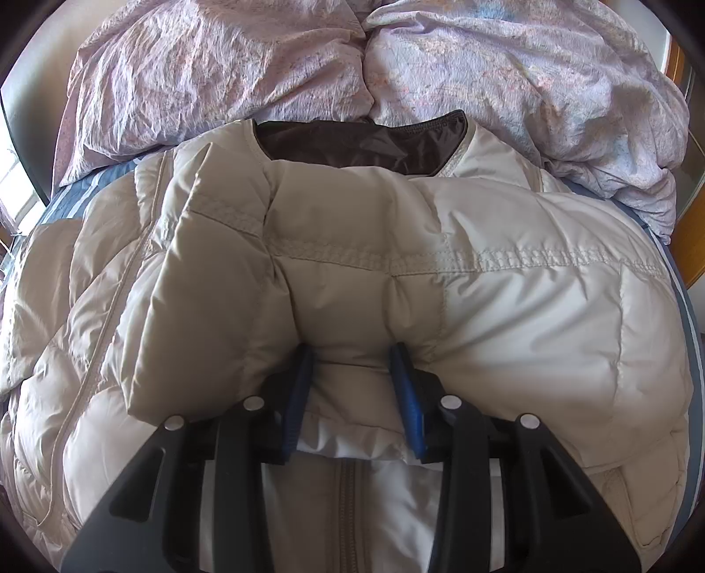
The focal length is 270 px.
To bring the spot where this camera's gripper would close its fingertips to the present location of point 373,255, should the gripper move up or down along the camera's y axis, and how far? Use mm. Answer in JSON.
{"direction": "up", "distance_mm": 50}

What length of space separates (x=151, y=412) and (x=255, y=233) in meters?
0.07

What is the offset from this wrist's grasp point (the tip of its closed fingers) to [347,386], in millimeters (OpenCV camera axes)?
(-3, 5, -22)

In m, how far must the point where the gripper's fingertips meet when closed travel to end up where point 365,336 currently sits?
0.02

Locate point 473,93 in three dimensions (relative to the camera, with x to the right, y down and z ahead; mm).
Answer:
(115, -184, 188)

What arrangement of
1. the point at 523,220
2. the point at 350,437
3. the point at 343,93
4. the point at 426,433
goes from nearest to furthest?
the point at 426,433 < the point at 350,437 < the point at 523,220 < the point at 343,93

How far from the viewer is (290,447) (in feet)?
0.21

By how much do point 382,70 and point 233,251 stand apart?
0.25 m

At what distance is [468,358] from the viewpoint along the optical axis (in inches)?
4.30

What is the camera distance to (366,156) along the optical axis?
198mm

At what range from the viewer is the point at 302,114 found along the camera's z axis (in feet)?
0.73

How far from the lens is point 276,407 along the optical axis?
0.07m

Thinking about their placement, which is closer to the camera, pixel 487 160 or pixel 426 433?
pixel 426 433

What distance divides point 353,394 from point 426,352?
0.04m

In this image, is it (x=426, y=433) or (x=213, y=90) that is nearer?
(x=426, y=433)

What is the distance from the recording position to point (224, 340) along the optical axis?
83 mm

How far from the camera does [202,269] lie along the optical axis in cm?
7.7

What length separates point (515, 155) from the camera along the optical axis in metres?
0.18

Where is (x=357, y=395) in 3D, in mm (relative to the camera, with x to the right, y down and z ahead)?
(2, 44, 105)

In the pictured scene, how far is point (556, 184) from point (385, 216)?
202 millimetres

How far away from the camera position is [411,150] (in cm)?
20.0

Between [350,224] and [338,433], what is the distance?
8.6 centimetres

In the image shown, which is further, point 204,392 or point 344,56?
point 344,56

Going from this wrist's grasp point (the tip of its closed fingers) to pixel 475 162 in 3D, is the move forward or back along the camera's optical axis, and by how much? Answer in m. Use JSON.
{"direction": "forward", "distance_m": 0.053}

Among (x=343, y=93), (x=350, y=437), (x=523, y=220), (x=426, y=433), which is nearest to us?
(x=426, y=433)

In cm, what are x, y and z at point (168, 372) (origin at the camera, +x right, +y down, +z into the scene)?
(-5.6, 2.6, 6.6)

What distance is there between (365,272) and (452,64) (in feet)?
0.78
